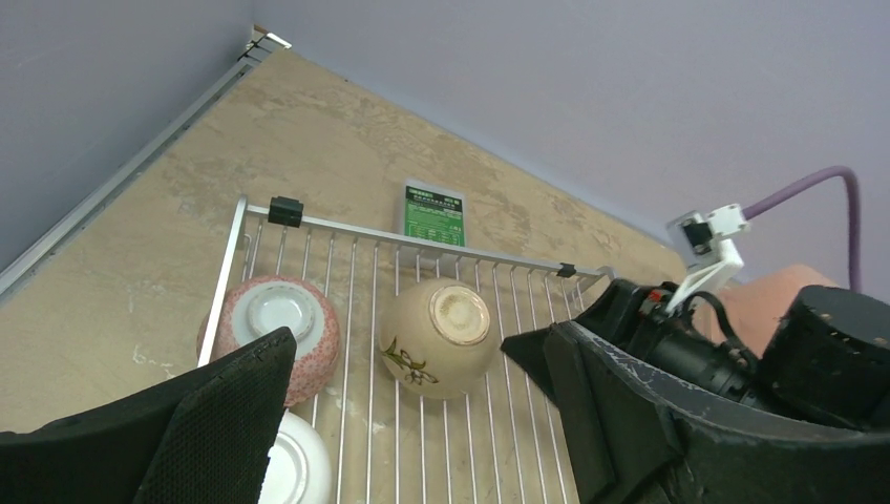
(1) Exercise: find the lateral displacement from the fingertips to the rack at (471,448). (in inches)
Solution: right by 1.1 in
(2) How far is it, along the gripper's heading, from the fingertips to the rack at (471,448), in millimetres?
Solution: roughly 80 mm
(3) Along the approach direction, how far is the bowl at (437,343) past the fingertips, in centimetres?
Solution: roughly 12.3 cm
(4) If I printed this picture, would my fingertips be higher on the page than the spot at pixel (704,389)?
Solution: yes
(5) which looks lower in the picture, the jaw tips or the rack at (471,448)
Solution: the rack at (471,448)
